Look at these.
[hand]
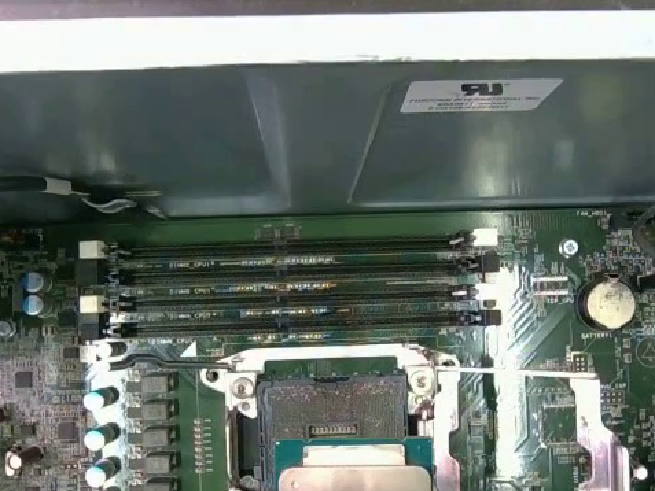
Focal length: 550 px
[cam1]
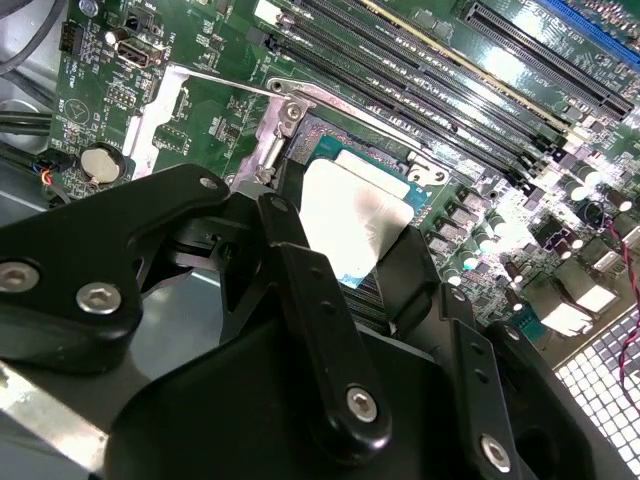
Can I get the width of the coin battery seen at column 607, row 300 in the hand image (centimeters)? 2.3 cm
